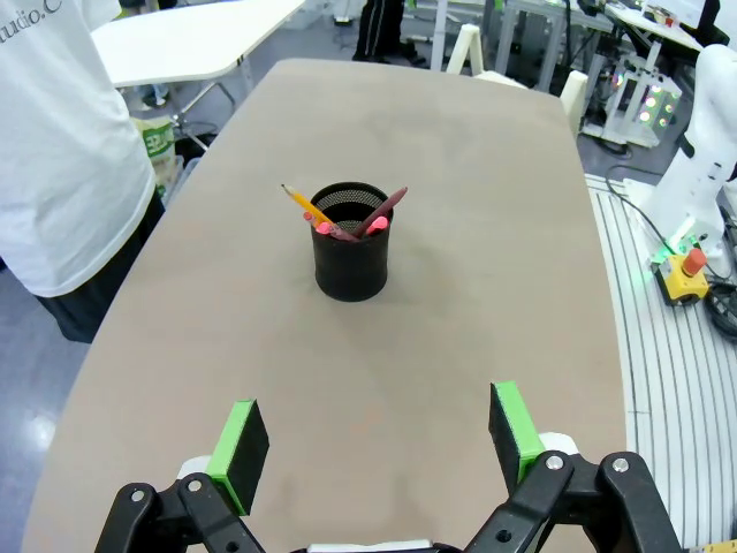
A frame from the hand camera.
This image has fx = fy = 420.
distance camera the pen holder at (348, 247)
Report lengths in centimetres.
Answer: 37.9
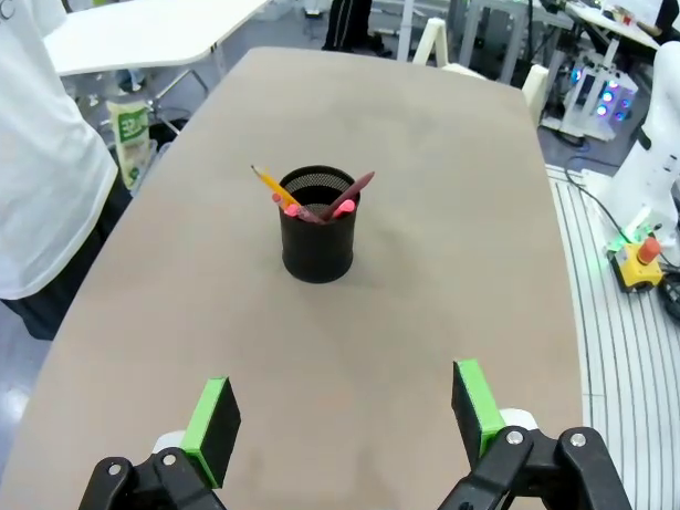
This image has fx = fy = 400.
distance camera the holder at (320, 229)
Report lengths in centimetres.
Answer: 37.2
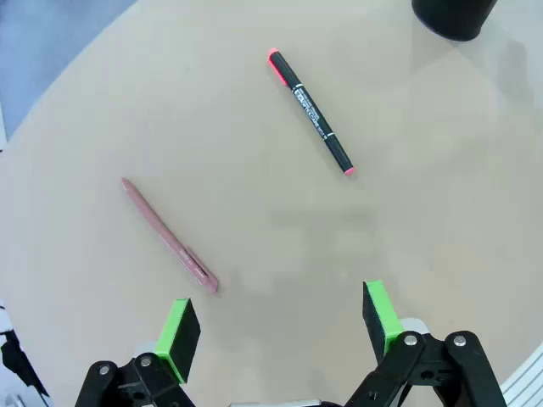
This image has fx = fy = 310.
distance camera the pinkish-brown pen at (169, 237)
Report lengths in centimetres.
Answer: 26.3
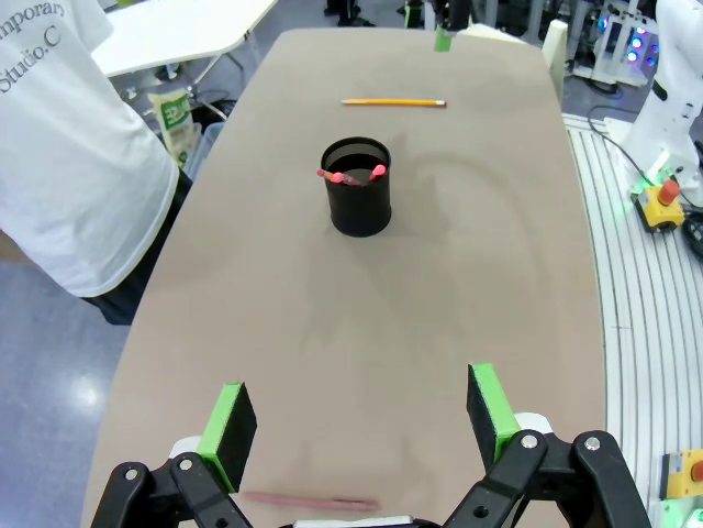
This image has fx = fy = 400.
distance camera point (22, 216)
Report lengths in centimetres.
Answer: 47.6
